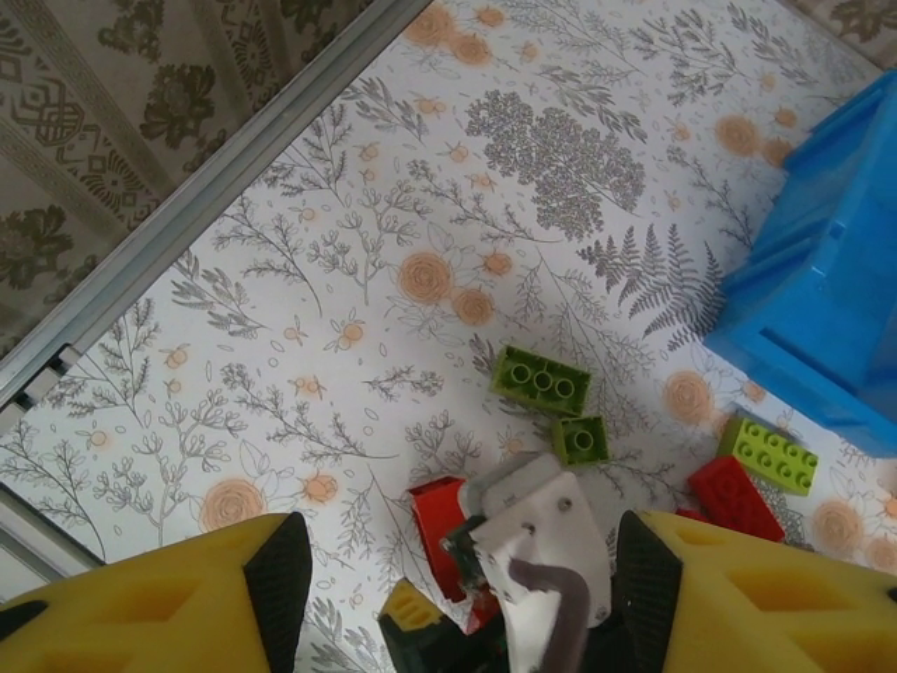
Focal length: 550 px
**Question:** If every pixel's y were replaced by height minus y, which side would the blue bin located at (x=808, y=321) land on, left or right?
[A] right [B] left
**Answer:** [A] right

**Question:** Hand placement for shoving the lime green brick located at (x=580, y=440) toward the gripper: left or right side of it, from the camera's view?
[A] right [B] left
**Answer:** [A] right

